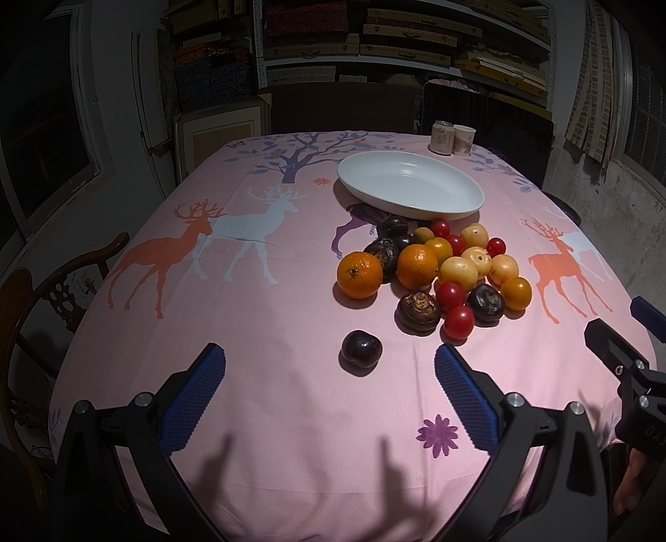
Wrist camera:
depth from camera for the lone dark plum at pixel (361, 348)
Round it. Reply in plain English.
Roughly 0.19 m from the viewpoint.
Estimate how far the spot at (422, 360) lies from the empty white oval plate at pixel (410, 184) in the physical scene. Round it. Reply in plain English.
0.34 m or so.
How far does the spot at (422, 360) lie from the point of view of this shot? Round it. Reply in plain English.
0.20 m, roughly.
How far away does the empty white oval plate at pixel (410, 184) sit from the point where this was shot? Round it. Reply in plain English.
It's 0.43 m away.
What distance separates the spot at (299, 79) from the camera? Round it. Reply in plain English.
About 1.16 m from the camera.
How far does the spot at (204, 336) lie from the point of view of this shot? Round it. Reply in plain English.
0.22 m or so.
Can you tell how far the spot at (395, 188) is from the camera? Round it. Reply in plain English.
I'd estimate 0.42 m.
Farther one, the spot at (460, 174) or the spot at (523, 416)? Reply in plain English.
The spot at (460, 174) is more distant.
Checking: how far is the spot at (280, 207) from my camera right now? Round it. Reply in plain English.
Around 0.38 m.
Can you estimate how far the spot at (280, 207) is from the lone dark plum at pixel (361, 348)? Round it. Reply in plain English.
About 0.27 m.
